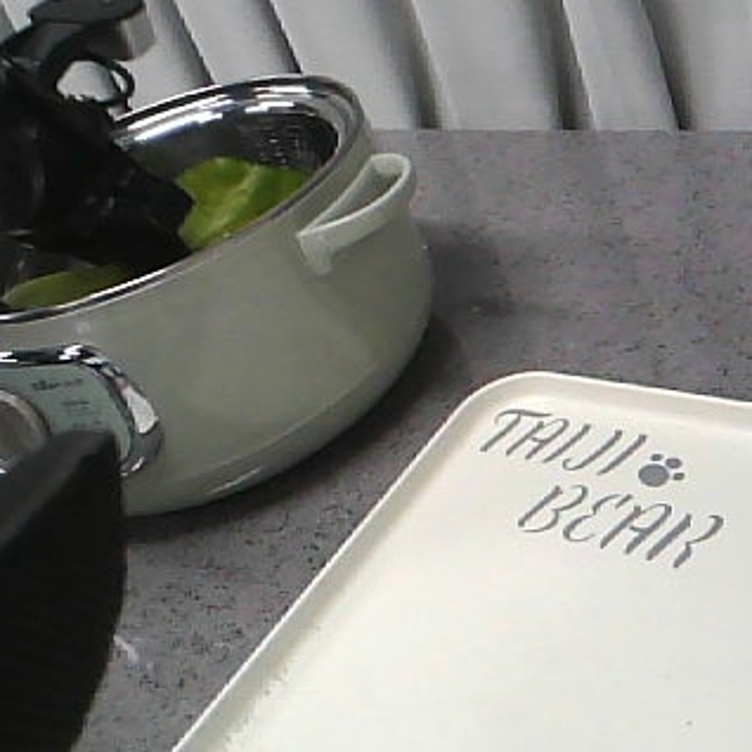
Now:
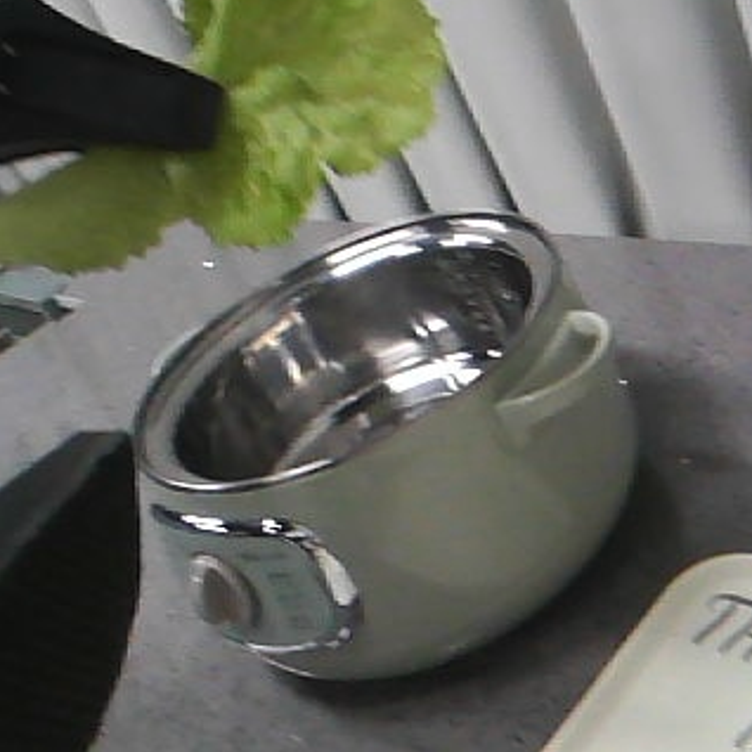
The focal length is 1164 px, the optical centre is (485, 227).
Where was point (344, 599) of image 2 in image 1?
[142, 426]
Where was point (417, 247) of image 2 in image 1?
[219, 113]
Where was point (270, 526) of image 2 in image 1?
[67, 353]
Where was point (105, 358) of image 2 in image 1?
out of view
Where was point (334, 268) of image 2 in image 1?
[134, 134]
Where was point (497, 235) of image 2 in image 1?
[301, 99]
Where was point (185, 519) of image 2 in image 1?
out of view
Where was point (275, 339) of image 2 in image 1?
hidden
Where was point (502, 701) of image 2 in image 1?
[300, 519]
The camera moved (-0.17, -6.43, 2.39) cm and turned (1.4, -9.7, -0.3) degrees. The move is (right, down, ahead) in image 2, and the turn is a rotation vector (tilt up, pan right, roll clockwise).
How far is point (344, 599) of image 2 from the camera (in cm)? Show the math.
Same point in image 1: (142, 426)
Lens distortion: small
Corrected for the turn = (142, 426) rotated by (-1.4, 9.7, 0.3) degrees = (346, 447)
Disparity in y = 447 − 599 = -152 px
Pixels from centre = 447 − 227 = 220 px
Depth = (focal length × move down − pixels from centre × move ahead) / disparity = (1164 × (-6.43) − 220 × 2.39) / (-152) = (-7484.52 − 525.8) / (-152) = -8010.32 / (-152) = 52.7 cm
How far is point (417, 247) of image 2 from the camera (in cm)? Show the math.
Same point in image 1: (219, 113)
Lens distortion: small
Corrected for the turn = (219, 113) rotated by (-1.4, 9.7, 0.3) degrees = (421, 143)
Disparity in y = 143 − 247 = -104 px
Pixels from centre = 143 − 227 = -84 px
Depth = (focal length × move down − pixels from centre × move ahead) / disparity = (1164 × (-6.43) − (-84) × 2.39) / (-104) = (-7484.52 − (-200.76)) / (-104) = -7283.76 / (-104) = 70.0 cm
